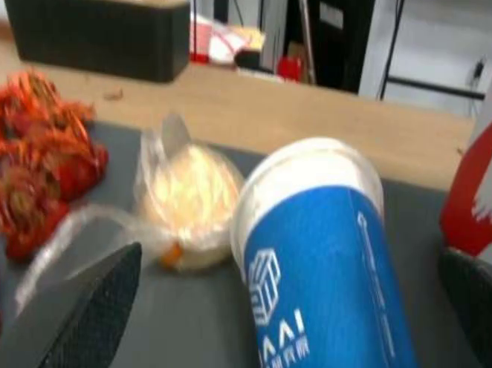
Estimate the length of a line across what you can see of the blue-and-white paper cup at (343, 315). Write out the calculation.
Actual span ≈ 6.8 cm
Edges: (255, 334), (402, 304)
Span in pixels = √((402 - 255)² + (334 - 304)²) = 150 px
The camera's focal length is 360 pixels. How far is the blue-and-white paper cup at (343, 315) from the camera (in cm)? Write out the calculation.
Depth = focal length · actual span / span in pixels = 360 · 6.8 / 150 = 16.3 cm
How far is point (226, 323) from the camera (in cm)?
22.4
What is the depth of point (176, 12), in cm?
48.3
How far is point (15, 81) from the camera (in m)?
0.385
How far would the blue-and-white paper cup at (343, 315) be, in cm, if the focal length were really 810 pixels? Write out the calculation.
Depth = focal length · actual span / span in pixels = 810 · 6.8 / 150 = 36.7 cm
